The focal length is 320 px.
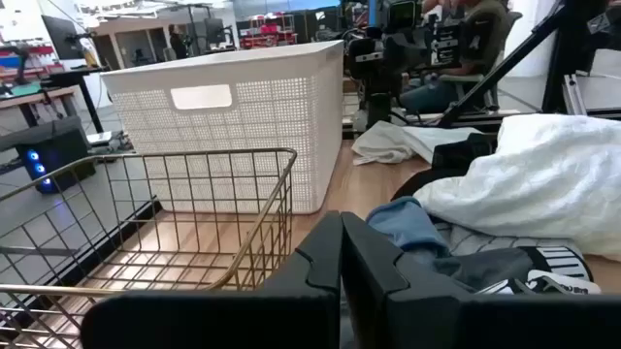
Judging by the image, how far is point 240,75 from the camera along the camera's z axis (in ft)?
1.20

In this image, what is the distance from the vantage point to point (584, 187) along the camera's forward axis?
31.6 cm

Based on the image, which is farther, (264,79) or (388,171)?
(388,171)

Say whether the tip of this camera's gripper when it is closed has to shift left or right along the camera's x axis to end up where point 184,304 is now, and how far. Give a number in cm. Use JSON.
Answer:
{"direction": "left", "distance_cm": 2.4}

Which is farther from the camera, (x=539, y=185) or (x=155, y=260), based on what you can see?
(x=155, y=260)

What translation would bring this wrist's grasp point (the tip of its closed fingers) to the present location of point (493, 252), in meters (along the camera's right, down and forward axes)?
(0.156, 0.050, 0.177)

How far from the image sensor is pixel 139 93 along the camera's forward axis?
0.41m

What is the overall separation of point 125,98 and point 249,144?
0.18 metres

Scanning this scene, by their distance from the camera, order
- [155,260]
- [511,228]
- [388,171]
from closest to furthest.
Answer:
1. [511,228]
2. [155,260]
3. [388,171]

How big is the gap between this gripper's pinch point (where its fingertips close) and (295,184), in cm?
33.2

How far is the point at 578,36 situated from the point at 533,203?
1.825ft

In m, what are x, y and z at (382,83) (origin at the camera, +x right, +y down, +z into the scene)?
(0.155, -0.208, 0.697)

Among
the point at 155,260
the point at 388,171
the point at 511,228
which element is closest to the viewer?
the point at 511,228

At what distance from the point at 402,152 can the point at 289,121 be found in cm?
39.2

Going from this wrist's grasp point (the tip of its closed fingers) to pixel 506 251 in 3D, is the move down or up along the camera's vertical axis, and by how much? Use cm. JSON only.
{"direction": "down", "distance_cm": 4.8}

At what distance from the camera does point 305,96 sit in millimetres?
374

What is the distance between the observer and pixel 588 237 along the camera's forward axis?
1.050ft

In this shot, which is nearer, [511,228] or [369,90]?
[511,228]

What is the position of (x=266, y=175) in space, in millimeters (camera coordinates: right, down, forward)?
(-64, -2, 433)

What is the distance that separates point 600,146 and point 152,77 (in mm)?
516

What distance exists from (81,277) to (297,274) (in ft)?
1.61

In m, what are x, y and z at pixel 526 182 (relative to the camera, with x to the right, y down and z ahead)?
(0.232, 0.006, 0.338)

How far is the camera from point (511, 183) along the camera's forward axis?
1.120 ft

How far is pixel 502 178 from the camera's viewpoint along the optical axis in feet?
1.12

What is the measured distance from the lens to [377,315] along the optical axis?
0.218 ft

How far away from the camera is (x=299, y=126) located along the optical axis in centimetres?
39.0

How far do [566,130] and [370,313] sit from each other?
15.10 inches
